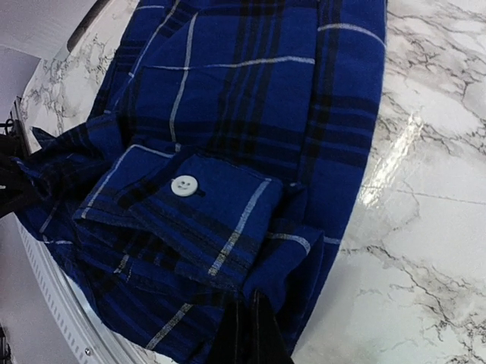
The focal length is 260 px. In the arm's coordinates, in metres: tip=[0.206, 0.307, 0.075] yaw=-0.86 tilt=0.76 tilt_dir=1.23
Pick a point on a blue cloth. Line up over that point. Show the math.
Blue cloth: pixel (250, 98)
Going straight down, the gripper lands at: (284, 281)
Offset right in the picture ≈ -0.008 m
Offset up in the picture ≈ 0.109 m
Picture right, in the arm's axes = (cos(yaw), sin(yaw)) = (cos(-0.86), sin(-0.86)) = (0.652, -0.758)
Picture up, in the arm's axes = (-sin(yaw), cos(yaw)) = (0.758, 0.652)
Move = offset right × picture right + offset up × picture up = -0.008 × (0.652, -0.758) + 0.109 × (0.758, 0.652) = (0.077, 0.077) m
Target = tip + move = (0.206, 0.307) + (0.077, 0.077) = (0.283, 0.384) m
Distance to move = √(0.077² + 0.077²) = 0.109 m
Lined up before moving (within 0.02 m)? 0.109 ≥ 0.02, so no
